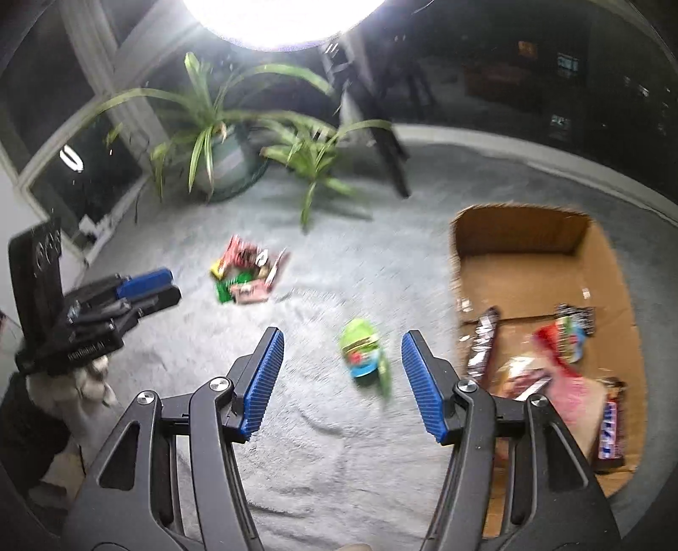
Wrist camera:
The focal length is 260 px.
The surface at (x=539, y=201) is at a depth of 0.267 meters.
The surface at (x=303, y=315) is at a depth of 0.263 meters.
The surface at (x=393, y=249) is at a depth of 0.283 meters.
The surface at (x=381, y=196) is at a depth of 0.337 meters.
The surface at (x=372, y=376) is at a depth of 0.211 meters.
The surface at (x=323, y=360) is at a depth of 0.230 meters.
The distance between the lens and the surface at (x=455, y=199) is 0.303 meters.
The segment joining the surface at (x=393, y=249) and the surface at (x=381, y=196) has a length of 0.093 meters.
